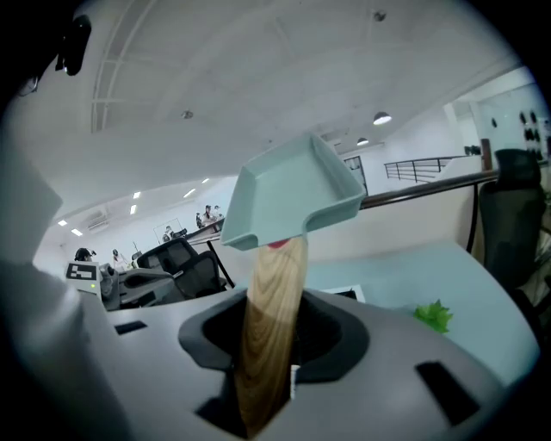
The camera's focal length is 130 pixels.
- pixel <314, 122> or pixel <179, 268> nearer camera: pixel <179, 268>
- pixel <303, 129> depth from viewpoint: 4.26 m
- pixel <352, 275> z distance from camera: 0.50 m
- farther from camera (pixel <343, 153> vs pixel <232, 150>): pixel <343, 153>
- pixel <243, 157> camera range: 3.96 m
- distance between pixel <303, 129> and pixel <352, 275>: 5.32 m
